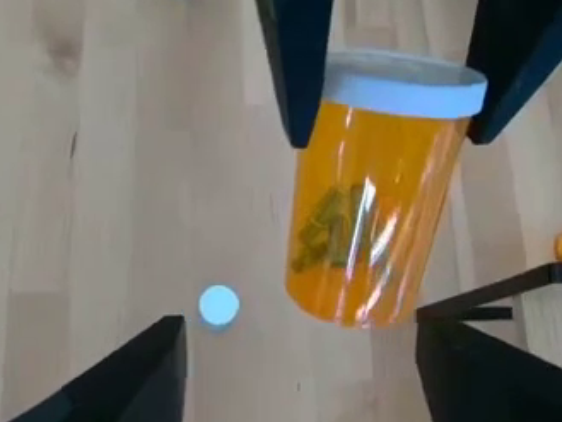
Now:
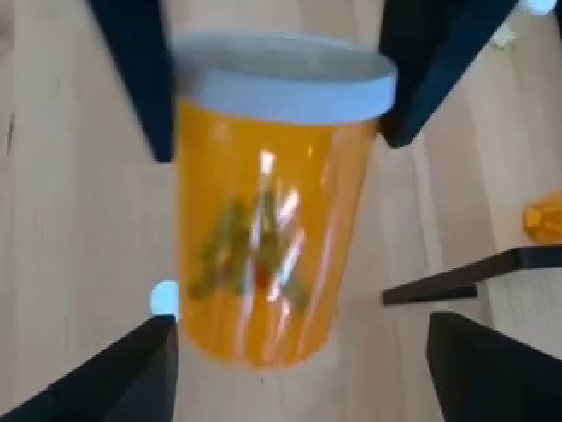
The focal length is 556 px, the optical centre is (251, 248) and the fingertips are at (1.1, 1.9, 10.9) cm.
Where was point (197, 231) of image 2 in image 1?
[305, 212]
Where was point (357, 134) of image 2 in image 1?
[452, 130]
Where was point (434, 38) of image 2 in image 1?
[522, 52]
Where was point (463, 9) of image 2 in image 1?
[549, 28]
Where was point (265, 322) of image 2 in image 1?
[363, 289]
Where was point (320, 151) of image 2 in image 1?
[422, 141]
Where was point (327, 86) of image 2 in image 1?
[434, 89]
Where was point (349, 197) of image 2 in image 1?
[439, 186]
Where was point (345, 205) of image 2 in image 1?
[436, 193]
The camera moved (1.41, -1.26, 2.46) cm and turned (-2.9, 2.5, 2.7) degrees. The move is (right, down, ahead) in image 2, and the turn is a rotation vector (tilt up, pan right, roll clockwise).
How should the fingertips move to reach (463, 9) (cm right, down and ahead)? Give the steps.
In image 1: (549, 28)
Lens distortion: too large to triangulate
Depth ≈ 9.6 cm
Right of the camera = (x - centre x) · depth / focal length = (463 - 251) · 9.6 / 556 = 3.7 cm
Down from the camera = (y - centre y) · depth / focal length = (9 - 248) · 9.6 / 556 = -4.1 cm
Offset = (right, down, depth) - fingertips = (3.7, -4.1, 9.6) - (1.1, 1.9, 10.9) = (2.6, -6.0, -1.3) cm
Between the fingers? no
